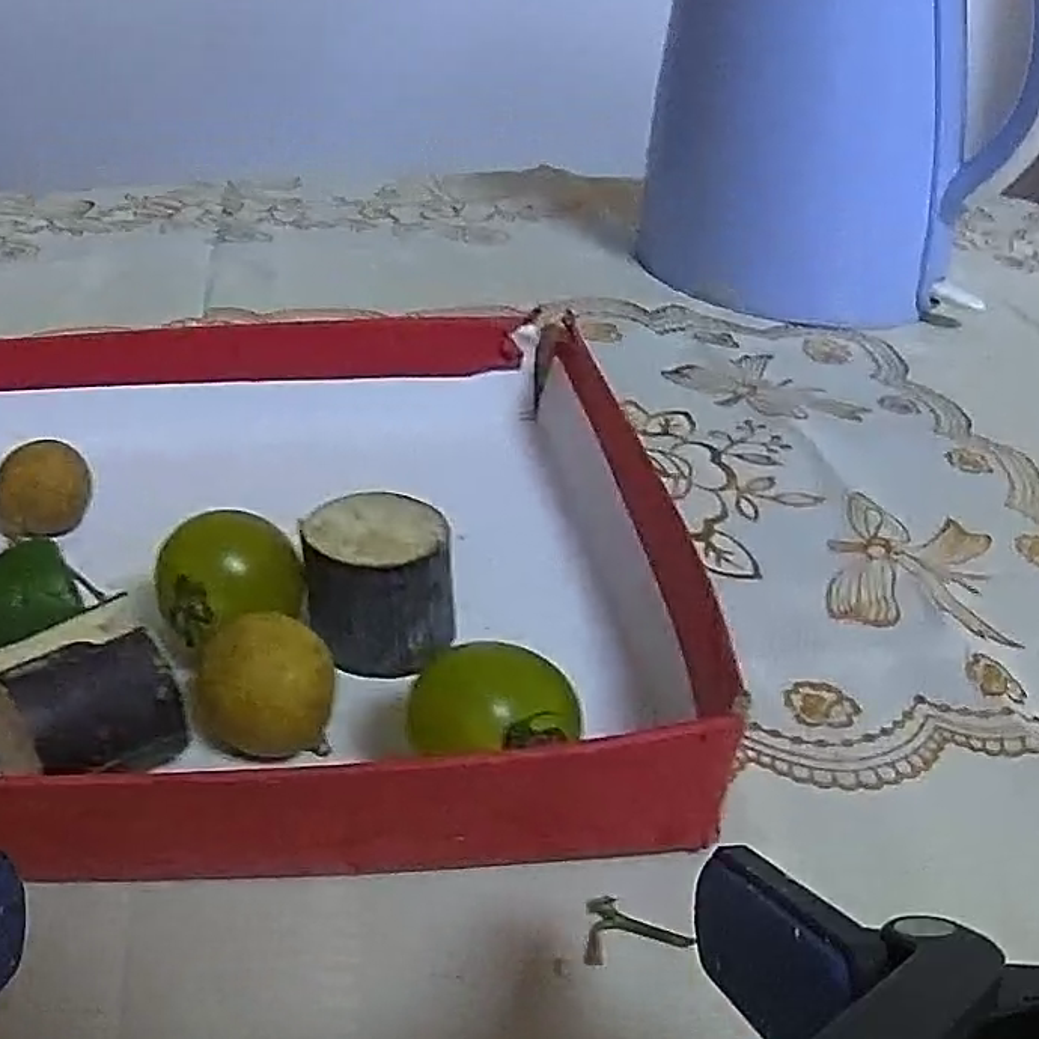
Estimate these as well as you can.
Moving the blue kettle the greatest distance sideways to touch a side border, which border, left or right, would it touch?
left
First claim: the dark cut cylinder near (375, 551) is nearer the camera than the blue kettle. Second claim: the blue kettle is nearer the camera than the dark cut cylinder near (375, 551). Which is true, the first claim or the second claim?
the first claim
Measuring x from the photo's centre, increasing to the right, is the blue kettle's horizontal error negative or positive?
positive
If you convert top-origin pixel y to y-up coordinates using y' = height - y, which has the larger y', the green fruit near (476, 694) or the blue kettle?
the blue kettle
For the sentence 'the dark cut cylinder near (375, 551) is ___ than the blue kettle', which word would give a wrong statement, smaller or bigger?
bigger
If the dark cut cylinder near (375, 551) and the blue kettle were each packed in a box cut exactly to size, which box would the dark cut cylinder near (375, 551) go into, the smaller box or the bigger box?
the smaller box
